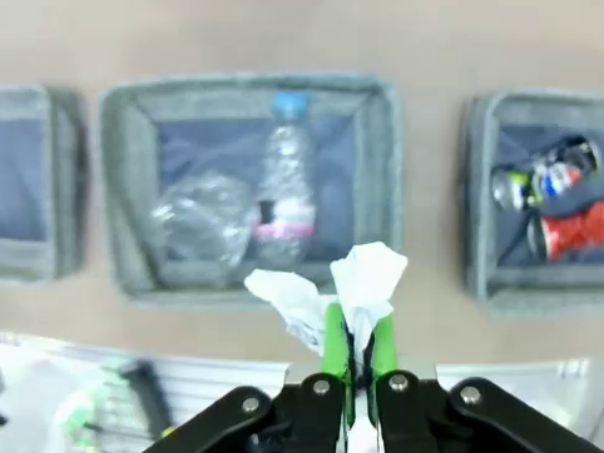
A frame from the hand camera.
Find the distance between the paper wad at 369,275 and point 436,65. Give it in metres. Around 0.381m, point to point.
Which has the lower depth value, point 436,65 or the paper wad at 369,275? The paper wad at 369,275 is in front.
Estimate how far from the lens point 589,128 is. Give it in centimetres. It's roughly 44.0cm from the lens.
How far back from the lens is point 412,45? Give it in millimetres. Looks like 452mm.
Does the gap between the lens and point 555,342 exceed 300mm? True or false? True.
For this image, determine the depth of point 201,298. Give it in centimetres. 44.2cm or so.
